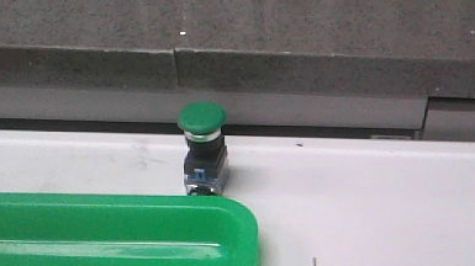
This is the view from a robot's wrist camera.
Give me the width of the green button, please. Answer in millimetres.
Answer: 36
